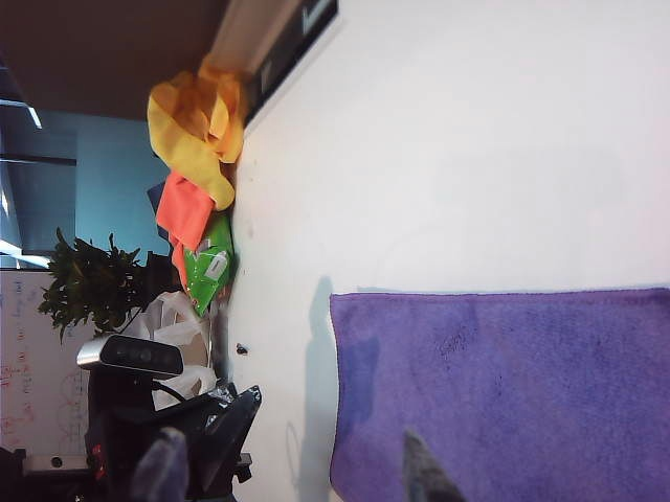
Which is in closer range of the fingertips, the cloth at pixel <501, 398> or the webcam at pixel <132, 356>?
That's the cloth.

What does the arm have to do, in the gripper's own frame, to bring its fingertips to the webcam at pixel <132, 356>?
Shift 14.5 cm left, 16.4 cm down and 18.8 cm forward.

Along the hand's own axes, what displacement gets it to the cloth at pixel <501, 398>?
Using the gripper's own axes, the move from the fingertips to the cloth at pixel <501, 398> is 8.2 cm right, 9.5 cm down and 9.4 cm forward.

